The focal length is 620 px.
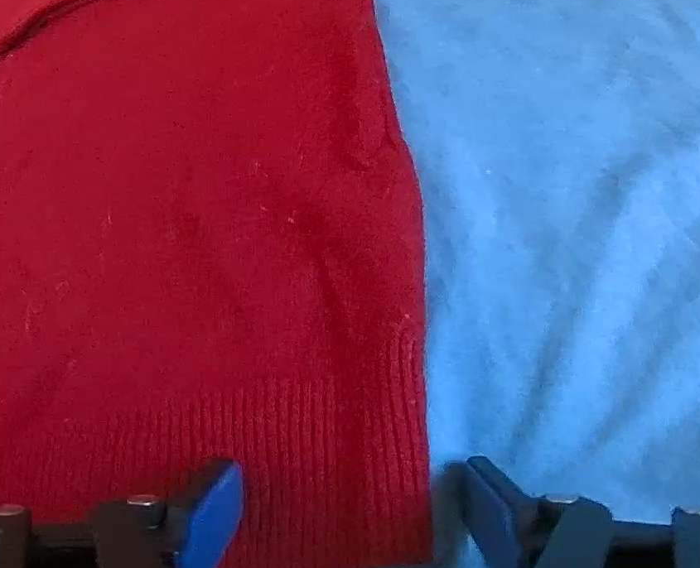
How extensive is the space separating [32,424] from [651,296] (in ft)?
0.672

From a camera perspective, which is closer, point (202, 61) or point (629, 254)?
point (629, 254)

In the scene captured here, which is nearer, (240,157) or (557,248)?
(557,248)

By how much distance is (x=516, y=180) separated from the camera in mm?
202

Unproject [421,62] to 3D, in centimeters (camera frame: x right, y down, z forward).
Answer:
(3.0, -9.5, 25.0)

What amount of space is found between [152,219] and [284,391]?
9.7 centimetres

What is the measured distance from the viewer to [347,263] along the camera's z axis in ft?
0.635

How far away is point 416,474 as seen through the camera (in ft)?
0.490

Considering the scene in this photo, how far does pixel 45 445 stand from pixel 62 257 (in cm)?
8.1

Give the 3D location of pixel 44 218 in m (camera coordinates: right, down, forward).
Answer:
(-0.134, -0.031, 0.247)

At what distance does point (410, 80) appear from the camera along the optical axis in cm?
24.4

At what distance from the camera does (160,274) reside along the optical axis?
0.212 m

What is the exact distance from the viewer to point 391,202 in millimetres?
204

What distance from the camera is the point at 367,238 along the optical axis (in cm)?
19.7

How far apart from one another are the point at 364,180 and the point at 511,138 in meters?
0.055

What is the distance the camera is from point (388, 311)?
0.179 m

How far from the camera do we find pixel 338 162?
222 mm

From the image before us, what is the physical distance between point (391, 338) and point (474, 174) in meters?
0.070

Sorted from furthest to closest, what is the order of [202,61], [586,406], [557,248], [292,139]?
1. [202,61]
2. [292,139]
3. [557,248]
4. [586,406]

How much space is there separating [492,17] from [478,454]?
20.2 centimetres

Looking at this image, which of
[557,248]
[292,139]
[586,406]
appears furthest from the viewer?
[292,139]

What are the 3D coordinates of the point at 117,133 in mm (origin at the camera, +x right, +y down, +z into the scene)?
(-107, -71, 266)

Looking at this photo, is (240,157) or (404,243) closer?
(404,243)
